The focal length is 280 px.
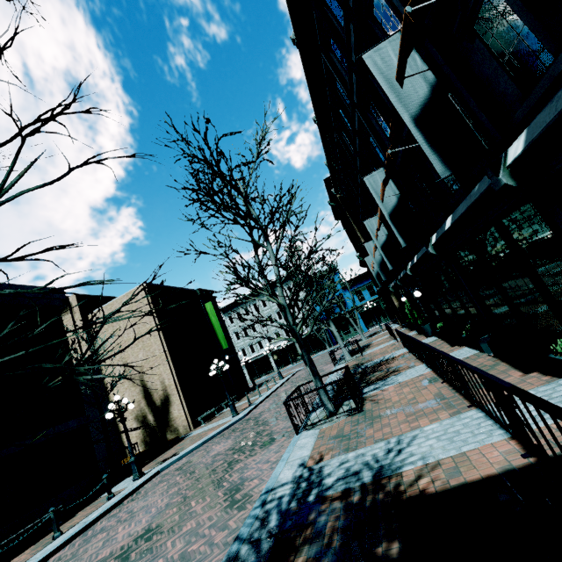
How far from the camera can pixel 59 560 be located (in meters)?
7.46

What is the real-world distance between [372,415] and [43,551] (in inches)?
409

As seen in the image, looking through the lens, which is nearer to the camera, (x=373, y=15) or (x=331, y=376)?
(x=373, y=15)

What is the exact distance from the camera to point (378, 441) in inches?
228

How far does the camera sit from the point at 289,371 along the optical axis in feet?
117

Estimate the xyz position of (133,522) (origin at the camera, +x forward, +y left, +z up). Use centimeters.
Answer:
(783, 412, -672)

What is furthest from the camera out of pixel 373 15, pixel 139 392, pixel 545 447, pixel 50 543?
pixel 139 392

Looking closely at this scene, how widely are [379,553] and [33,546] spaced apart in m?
12.6

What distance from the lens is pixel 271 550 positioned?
12.9 ft

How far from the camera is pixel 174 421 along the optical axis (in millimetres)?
20359

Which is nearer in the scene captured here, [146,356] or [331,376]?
[331,376]

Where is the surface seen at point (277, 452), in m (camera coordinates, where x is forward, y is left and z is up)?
(8.12, 0.09, -4.96)

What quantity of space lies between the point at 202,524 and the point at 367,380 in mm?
7561

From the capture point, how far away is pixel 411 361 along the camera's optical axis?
1124cm

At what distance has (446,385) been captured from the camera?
711 centimetres

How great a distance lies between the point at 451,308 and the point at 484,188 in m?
7.92

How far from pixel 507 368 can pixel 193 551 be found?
751 cm

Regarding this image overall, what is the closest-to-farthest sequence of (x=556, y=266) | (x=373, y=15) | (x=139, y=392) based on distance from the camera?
(x=556, y=266) < (x=373, y=15) < (x=139, y=392)

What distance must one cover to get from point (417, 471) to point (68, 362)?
16.5m

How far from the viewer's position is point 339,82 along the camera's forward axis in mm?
10805

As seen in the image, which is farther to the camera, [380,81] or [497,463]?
[380,81]

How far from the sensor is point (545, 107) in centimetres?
338

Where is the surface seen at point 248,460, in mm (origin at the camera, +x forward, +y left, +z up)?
(8609, 1009, -5502)
